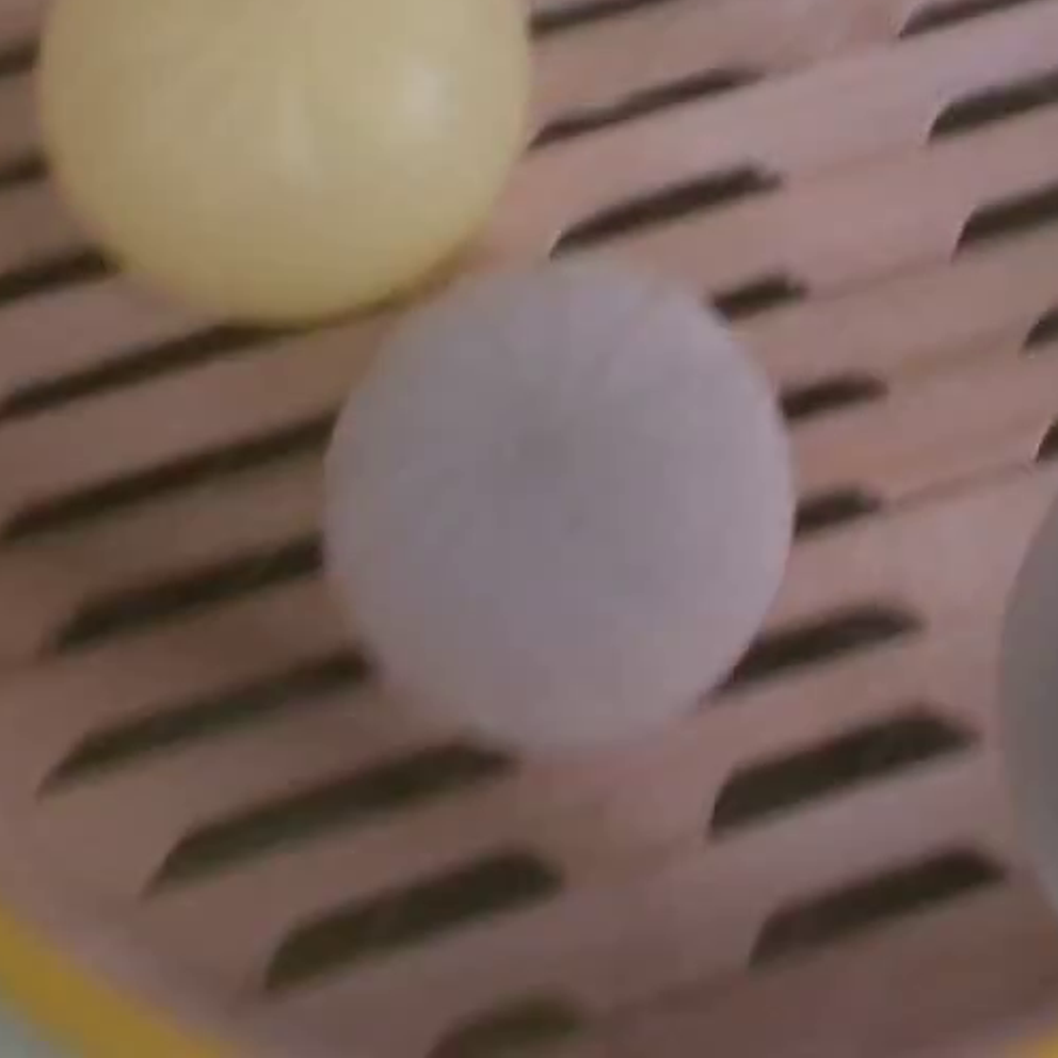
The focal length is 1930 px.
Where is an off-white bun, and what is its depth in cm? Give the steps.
Pixel: (564, 478)
Opposite edges: (559, 267), (559, 749)
Size in pixels = 749 - 267 = 482 px
Physical size ≈ 5.1 cm
Distance from the camera = focal length · physical size / size in pixels = 1930 · 5.1 / 482 = 20.4 cm
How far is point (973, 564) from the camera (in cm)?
22.5
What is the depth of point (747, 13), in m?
0.246
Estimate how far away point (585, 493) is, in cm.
19.8
